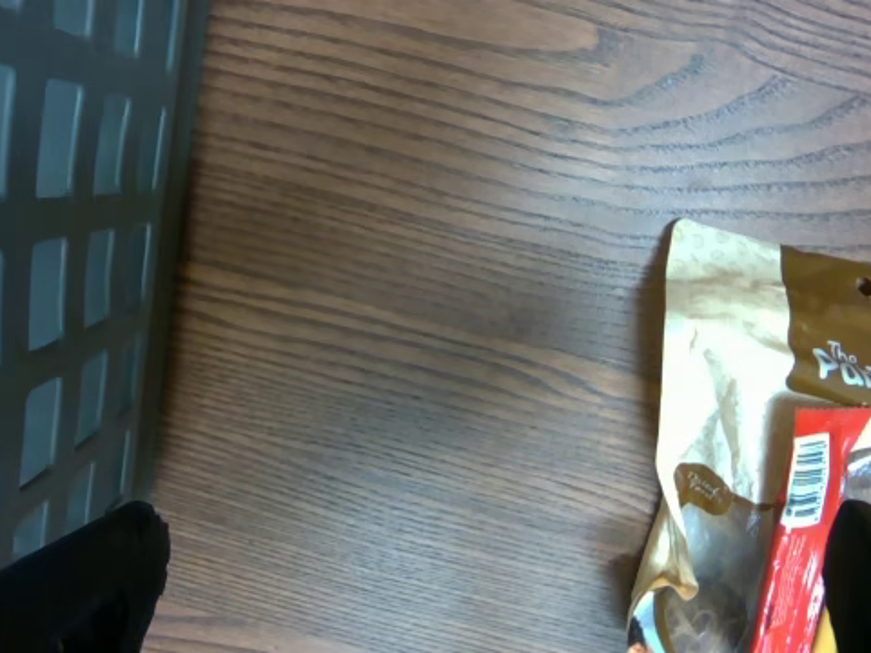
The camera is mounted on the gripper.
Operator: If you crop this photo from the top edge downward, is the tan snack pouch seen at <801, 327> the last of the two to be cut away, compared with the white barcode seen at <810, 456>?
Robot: no
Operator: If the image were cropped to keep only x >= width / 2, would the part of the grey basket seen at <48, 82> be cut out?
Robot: yes
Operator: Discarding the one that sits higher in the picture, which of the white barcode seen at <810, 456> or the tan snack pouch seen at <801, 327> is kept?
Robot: the white barcode
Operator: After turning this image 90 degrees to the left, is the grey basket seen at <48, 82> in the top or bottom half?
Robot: bottom
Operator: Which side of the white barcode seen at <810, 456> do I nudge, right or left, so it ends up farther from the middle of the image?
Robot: left
